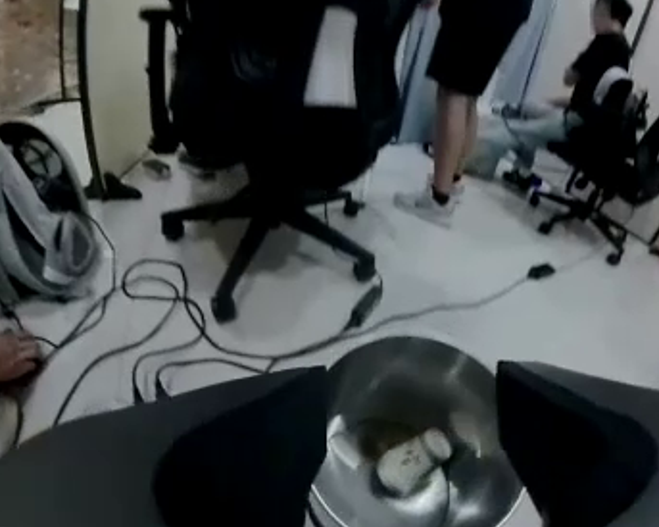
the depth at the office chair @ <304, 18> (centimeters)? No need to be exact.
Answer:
About 37 centimeters from the camera.
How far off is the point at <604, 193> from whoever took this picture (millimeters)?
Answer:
About 980 millimeters.
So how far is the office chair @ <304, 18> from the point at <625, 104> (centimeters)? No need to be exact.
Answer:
I get 139 centimeters.
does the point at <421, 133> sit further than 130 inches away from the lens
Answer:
no
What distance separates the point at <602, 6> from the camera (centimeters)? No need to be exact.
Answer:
Maybe 65 centimeters.
